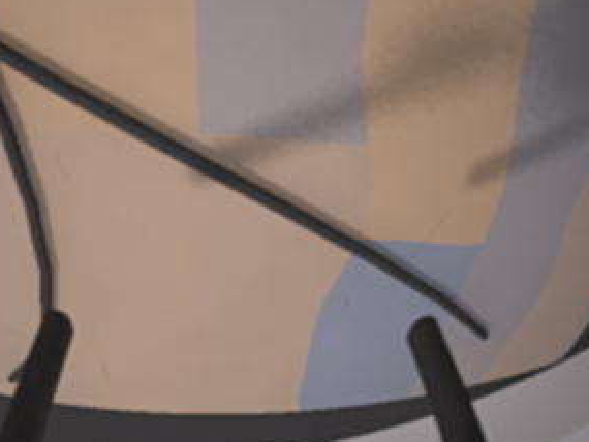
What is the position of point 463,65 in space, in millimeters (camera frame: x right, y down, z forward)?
(55, -47, 125)

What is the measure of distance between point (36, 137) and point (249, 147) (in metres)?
0.067

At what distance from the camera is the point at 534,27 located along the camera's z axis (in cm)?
12.1

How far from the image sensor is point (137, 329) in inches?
6.80

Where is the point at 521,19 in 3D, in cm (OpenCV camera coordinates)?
(7.7, -6.1, 11.8)

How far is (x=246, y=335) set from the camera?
18.3 centimetres

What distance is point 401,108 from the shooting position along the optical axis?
0.427 ft

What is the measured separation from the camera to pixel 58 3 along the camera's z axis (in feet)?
0.305

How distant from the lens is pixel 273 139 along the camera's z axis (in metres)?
0.129

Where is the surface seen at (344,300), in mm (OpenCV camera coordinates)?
(21, 33, 178)

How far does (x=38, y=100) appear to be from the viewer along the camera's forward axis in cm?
10.8

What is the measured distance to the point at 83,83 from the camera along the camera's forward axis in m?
0.108

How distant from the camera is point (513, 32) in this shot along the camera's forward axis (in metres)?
0.120
